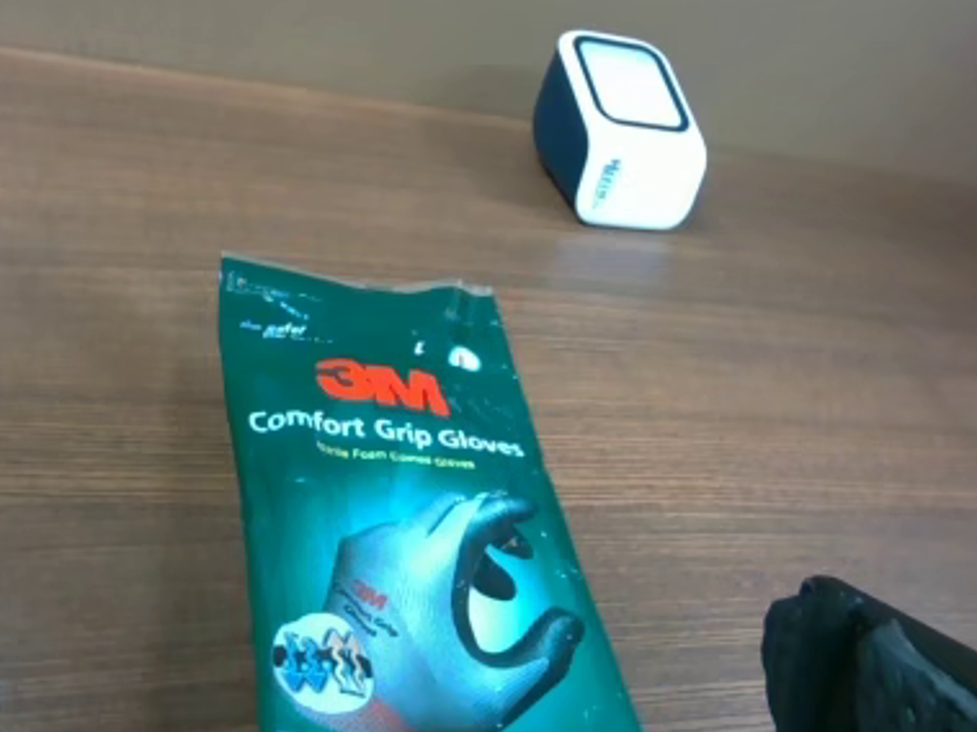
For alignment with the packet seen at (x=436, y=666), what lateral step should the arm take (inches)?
right: 0.6 inches
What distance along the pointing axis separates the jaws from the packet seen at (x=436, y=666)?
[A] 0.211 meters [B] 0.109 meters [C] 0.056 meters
B
